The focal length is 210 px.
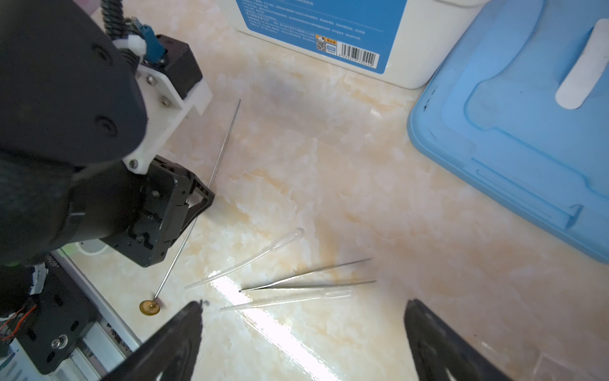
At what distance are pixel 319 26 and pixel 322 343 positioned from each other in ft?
0.98

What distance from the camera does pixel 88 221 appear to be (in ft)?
0.40

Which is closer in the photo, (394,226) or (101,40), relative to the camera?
(101,40)

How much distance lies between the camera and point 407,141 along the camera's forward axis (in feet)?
0.79

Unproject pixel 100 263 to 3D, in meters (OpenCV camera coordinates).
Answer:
(-0.238, 0.079, 0.251)

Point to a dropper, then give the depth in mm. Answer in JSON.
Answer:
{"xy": [277, 245], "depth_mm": 232}

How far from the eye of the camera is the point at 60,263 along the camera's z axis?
25.5 cm

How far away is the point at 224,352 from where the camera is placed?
216 mm

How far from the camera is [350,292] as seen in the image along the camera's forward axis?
21.5 cm

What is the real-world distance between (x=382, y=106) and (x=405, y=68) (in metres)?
0.04

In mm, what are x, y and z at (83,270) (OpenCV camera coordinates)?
(-258, 87, 251)

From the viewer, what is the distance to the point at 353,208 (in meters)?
0.23

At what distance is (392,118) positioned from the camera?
0.812ft

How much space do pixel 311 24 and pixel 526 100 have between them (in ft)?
0.77

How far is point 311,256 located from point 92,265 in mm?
260

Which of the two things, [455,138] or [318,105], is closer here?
[455,138]

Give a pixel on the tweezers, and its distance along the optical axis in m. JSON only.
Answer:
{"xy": [292, 277], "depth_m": 0.219}

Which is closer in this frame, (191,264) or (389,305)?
(389,305)

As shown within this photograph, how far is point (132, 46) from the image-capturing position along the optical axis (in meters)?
0.12
